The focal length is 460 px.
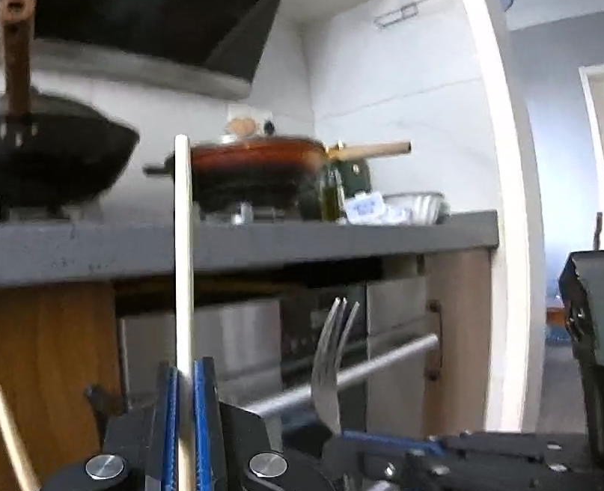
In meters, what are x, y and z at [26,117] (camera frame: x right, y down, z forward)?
(-0.310, -0.154, 0.449)

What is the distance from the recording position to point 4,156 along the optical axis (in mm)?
469

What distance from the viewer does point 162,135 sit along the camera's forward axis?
1.086 metres

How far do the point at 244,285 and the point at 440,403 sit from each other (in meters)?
0.540

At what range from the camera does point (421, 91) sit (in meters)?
1.275

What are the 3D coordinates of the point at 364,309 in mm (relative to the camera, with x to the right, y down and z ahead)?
(95, 92, 675)

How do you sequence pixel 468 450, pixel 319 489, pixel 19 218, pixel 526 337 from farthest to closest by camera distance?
1. pixel 526 337
2. pixel 19 218
3. pixel 468 450
4. pixel 319 489

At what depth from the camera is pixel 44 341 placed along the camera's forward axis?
0.323 metres

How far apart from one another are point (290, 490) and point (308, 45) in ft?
5.374

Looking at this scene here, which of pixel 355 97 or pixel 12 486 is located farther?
pixel 355 97

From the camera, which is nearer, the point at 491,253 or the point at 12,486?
the point at 12,486

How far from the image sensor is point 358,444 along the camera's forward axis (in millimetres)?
200

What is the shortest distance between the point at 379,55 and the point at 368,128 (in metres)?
0.238

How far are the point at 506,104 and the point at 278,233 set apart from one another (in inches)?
35.67

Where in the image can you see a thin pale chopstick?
(183, 248)

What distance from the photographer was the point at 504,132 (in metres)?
1.111

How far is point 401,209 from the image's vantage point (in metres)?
1.023

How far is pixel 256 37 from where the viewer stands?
115.0 centimetres
